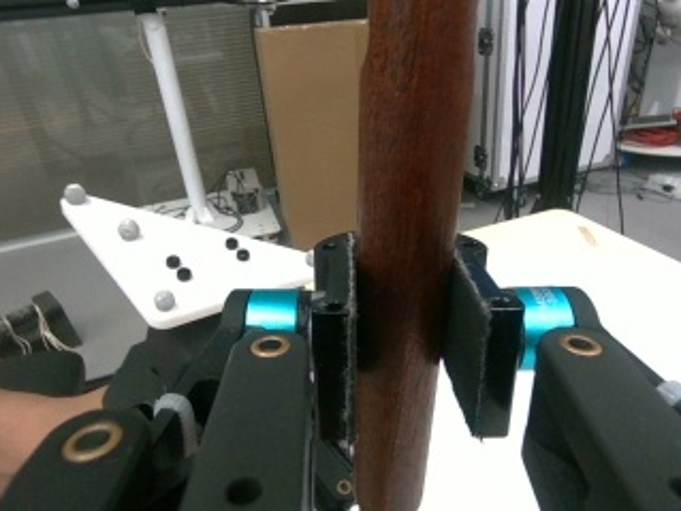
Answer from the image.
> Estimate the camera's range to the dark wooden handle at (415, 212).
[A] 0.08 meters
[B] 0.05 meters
[A] 0.08 meters
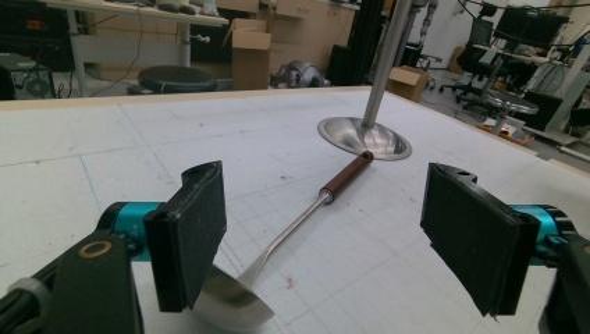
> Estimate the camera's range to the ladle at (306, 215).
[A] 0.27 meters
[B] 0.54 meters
[A] 0.27 meters
